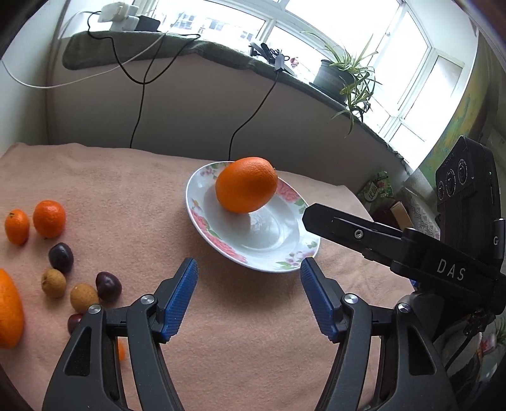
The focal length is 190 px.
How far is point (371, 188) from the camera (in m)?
0.767
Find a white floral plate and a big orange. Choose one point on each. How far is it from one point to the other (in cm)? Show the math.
White floral plate: pixel (285, 250), depth ≈ 22.4 cm
Big orange: pixel (246, 185), depth ≈ 20.8 cm
Gap across the image ≈ 8.7 cm
Depth gap = 22.4 − 20.8 = 1.6 cm
Total distance = √(gap across the image² + depth gap²) = √(8.7² + 1.6²) = 8.8 cm
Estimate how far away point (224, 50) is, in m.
0.290
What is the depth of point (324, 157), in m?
0.591
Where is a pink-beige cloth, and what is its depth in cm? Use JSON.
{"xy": [247, 354], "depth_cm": 13.3}
